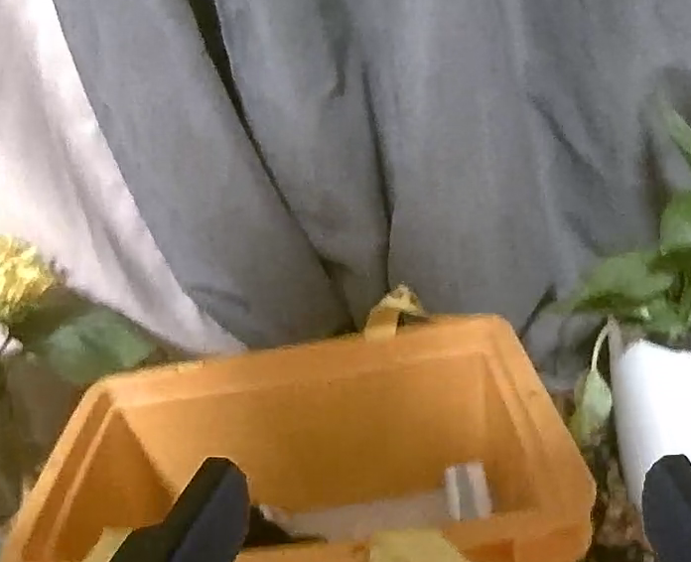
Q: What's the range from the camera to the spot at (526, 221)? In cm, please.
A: 42.8
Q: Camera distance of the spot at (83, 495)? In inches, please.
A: 13.0
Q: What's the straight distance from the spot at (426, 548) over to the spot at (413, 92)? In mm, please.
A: 264
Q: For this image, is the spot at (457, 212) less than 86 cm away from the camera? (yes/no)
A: yes
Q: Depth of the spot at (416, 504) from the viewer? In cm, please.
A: 42.6
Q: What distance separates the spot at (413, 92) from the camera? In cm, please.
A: 36.5
